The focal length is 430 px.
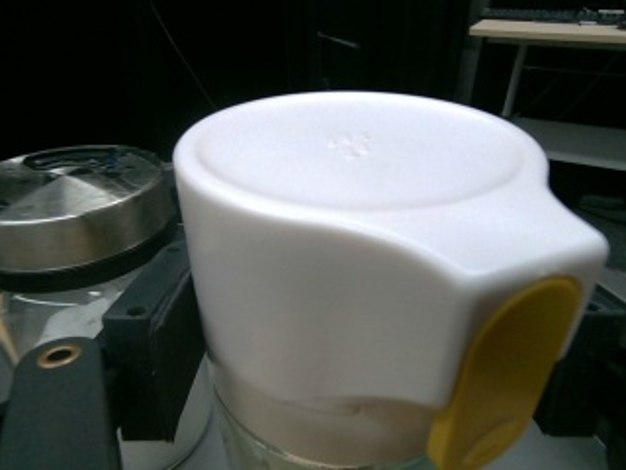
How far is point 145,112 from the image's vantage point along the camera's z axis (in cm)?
142.1

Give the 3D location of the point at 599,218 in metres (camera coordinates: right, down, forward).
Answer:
(1.237, -0.072, 1.855)

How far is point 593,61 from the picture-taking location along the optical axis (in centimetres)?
162.5

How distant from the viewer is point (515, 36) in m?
1.25

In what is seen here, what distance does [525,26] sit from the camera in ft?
4.24

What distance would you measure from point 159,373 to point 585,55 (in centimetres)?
201.7

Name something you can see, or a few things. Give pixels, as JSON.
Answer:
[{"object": "metal lid", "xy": [55, 196]}]

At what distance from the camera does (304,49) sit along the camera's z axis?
159.2 cm

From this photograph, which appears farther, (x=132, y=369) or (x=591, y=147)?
(x=591, y=147)

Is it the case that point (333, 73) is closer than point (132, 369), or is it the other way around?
point (132, 369)

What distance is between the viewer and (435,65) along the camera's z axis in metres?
1.83

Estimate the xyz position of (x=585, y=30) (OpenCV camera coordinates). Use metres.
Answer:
(0.769, -0.577, 1.208)

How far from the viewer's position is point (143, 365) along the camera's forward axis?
6.6 centimetres

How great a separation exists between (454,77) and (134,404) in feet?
6.58

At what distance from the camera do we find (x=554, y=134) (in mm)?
1768

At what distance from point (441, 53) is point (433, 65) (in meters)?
0.06

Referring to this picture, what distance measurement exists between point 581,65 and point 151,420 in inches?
79.59
